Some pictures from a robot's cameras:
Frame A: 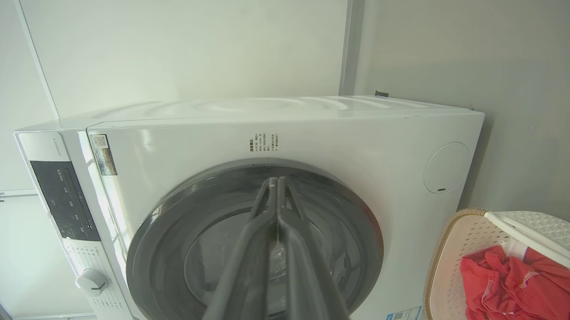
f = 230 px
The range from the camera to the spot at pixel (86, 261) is 42.3 cm.
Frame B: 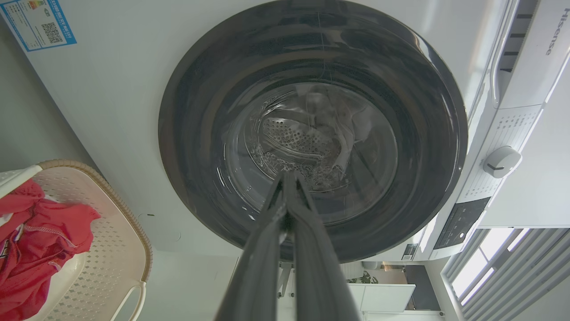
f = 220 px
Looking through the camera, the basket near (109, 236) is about 42.2 cm away.
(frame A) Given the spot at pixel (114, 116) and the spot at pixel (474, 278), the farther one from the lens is the spot at pixel (114, 116).
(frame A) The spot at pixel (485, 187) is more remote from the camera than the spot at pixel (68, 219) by 7.4 cm.
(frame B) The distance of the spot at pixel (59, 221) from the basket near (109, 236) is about 12.2 cm.
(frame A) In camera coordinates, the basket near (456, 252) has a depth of 41.1 cm.
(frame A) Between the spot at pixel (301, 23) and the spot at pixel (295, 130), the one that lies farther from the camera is the spot at pixel (301, 23).
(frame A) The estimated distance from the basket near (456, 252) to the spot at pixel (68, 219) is 74.1 cm.
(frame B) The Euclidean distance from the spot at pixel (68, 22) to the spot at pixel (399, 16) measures 45.5 cm.
